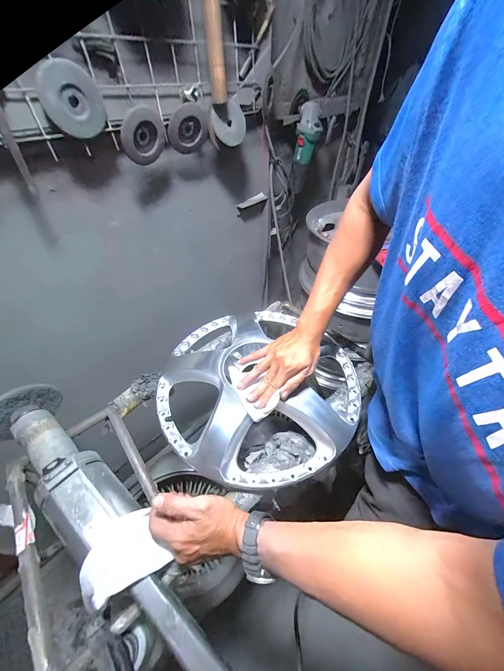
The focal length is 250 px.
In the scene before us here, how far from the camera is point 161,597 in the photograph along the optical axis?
0.315m

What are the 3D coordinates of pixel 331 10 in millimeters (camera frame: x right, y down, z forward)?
(233, -950, 727)

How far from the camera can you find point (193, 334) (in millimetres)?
649

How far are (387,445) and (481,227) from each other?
370 mm

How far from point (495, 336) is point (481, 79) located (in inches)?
6.89

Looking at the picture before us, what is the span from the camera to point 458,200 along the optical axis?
19.1 cm

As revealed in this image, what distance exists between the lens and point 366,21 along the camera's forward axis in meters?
0.805

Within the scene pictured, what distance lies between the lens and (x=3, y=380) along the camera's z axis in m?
0.552

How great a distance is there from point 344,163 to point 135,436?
1411 millimetres

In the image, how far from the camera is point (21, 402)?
1.549ft

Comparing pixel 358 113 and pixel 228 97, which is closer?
pixel 228 97

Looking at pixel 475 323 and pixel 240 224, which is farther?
pixel 240 224

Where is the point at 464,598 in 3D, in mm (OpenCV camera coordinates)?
(149, 185, 175)

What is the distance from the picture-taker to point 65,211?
1.631 ft

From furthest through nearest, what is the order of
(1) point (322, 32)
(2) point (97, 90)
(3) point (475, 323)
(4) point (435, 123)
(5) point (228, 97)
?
(1) point (322, 32) > (5) point (228, 97) > (2) point (97, 90) > (4) point (435, 123) > (3) point (475, 323)

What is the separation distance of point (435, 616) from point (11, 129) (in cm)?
73.6

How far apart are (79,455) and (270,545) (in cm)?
33.0

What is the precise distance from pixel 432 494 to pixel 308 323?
0.311m

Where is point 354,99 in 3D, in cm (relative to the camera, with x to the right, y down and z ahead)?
(37.4, -86.8, 91.2)

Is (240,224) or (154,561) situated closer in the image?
(154,561)

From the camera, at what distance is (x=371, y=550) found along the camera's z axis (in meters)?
0.230

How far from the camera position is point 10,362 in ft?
1.808

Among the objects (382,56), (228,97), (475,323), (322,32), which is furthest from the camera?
(382,56)
